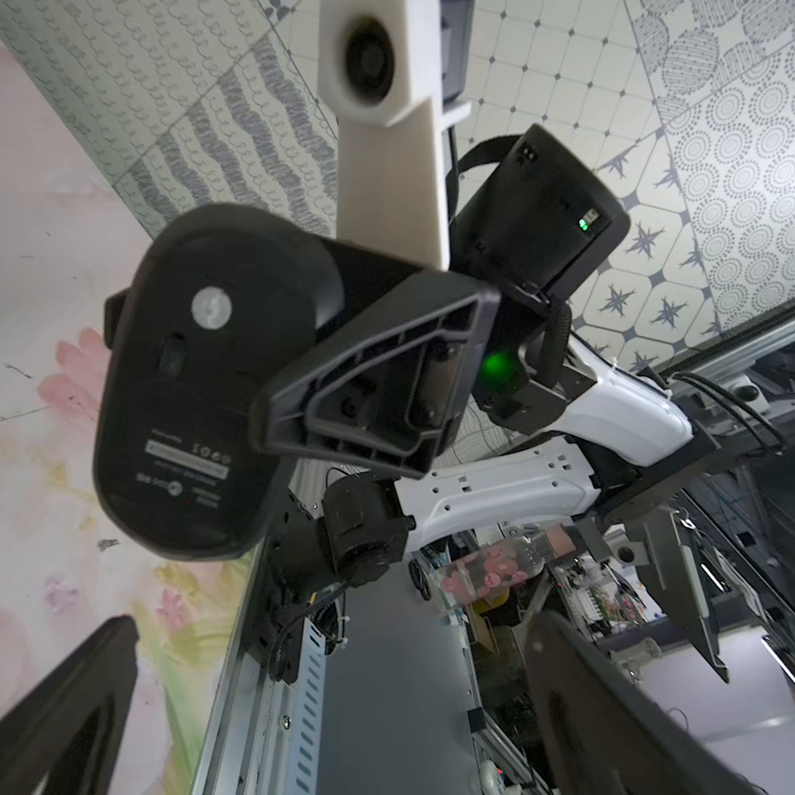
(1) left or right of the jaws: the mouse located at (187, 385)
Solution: Looks like left.
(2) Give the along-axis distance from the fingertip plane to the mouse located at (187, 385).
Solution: Roughly 1.8 in.
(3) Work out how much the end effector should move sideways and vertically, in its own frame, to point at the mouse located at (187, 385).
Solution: Move the gripper 1.6 in left and 1.3 in up.
